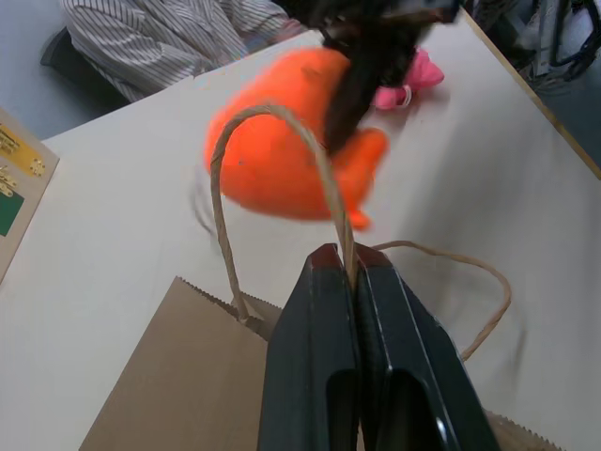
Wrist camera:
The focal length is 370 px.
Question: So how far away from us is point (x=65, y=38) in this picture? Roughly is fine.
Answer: 92 cm.

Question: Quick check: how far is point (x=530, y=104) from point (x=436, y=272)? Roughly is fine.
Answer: 21 cm.

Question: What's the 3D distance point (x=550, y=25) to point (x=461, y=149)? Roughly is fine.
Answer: 120 cm.

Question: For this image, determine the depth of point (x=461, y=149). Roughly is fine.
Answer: 35 cm.

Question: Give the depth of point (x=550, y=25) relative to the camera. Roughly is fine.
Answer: 118 cm.

